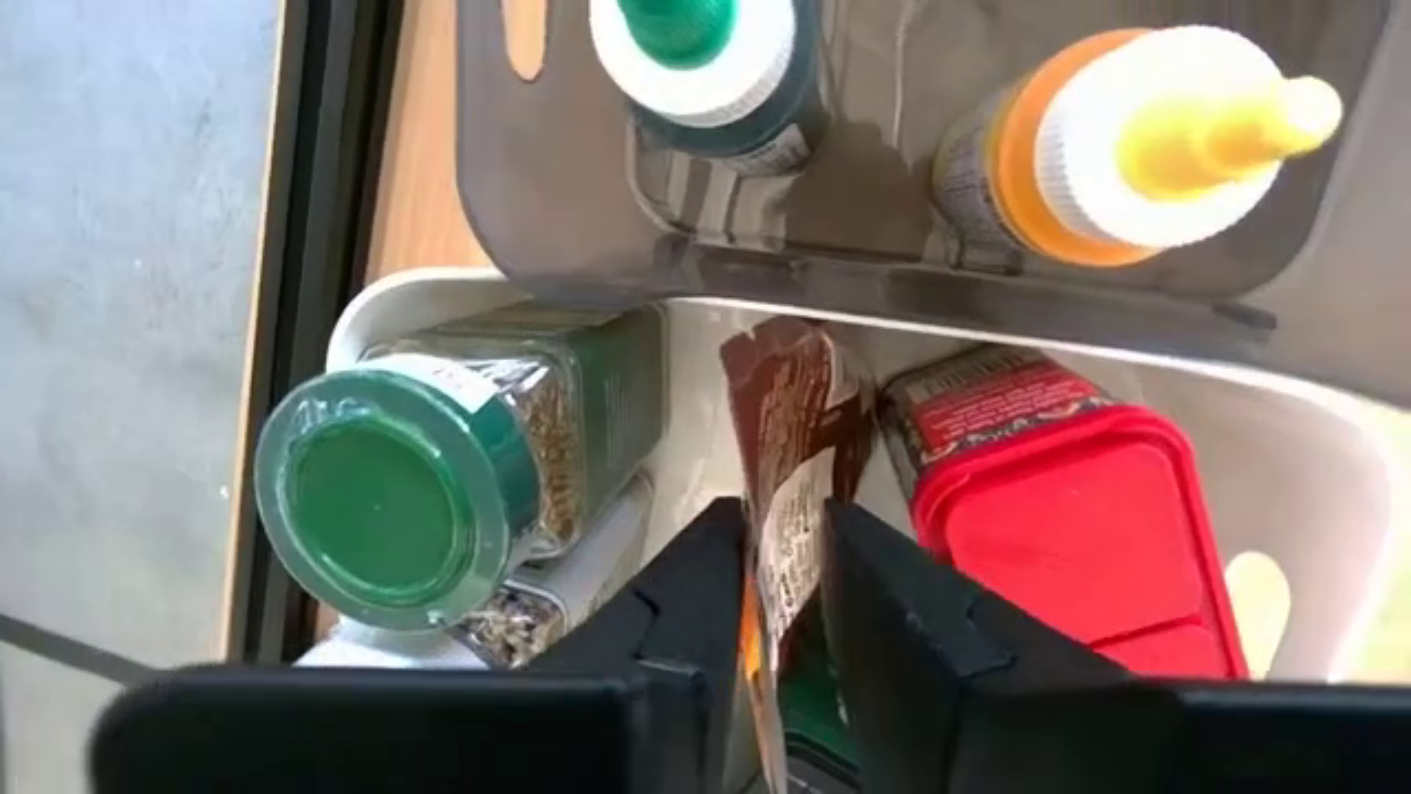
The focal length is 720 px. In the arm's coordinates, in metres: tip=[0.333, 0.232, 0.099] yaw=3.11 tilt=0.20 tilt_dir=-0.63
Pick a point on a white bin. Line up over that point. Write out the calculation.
White bin: at (1301, 477)
Where the gripper would land: (807, 390)
Offset right in the picture ≈ 0.096 m
Offset up in the picture ≈ -0.001 m
Picture right, in the arm's axes = (cos(yaw), sin(yaw)) = (cos(3.11), sin(3.11)) = (-1.000, 0.032)
Picture up, in the arm's axes = (-sin(yaw), cos(yaw)) = (-0.032, -1.000)
Move = offset right × picture right + offset up × picture up = 0.096 × (-1.000, 0.032) + (-0.001) × (-0.032, -1.000) = (-0.096, 0.004) m
Goal = tip + move = (0.333, 0.232) + (-0.096, 0.004) = (0.237, 0.236) m
Distance to move = √((-0.096)² + 0.004²) = 0.096 m
Lined up before moving (within 0.02 m)? 0.096 ≥ 0.02, so no
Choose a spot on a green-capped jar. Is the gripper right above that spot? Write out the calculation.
Green-capped jar: at (408, 497)
Where the gripper would land: (807, 390)
Offset right in the picture ≈ -0.055 m
Offset up in the picture ≈ 0.005 m (as if seen from straight overhead; perspective puts the point's pixel below the landing spot)
Picture right, in the arm's axes = (cos(yaw), sin(yaw)) = (cos(3.11), sin(3.11)) = (-1.000, 0.032)
Picture up, in the arm's axes = (-sin(yaw), cos(yaw)) = (-0.032, -1.000)
Move = offset right × picture right + offset up × picture up = -0.055 × (-1.000, 0.032) + 0.005 × (-0.032, -1.000) = (0.055, -0.007) m
Goal = tip + move = (0.333, 0.232) + (0.055, -0.007) = (0.388, 0.225) m
Distance to move = √(0.055² + (-0.007)²) = 0.055 m
Lined up (within 0.02 m)? 0.055 ≥ 0.02, so no
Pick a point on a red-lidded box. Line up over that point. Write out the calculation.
Red-lidded box: at (1059, 519)
Where the gripper would land: (807, 390)
Offset right in the picture ≈ 0.046 m
Offset up in the picture ≈ -0.003 m
Picture right, in the arm's axes = (cos(yaw), sin(yaw)) = (cos(3.11), sin(3.11)) = (-1.000, 0.032)
Picture up, in the arm's axes = (-sin(yaw), cos(yaw)) = (-0.032, -1.000)
Move = offset right × picture right + offset up × picture up = 0.046 × (-1.000, 0.032) + (-0.003) × (-0.032, -1.000) = (-0.046, 0.004) m
Goal = tip + move = (0.333, 0.232) + (-0.046, 0.004) = (0.287, 0.236) m
Distance to move = √((-0.046)² + 0.004²) = 0.046 m
Lined up before moving (within 0.02 m)? 0.046 ≥ 0.02, so no
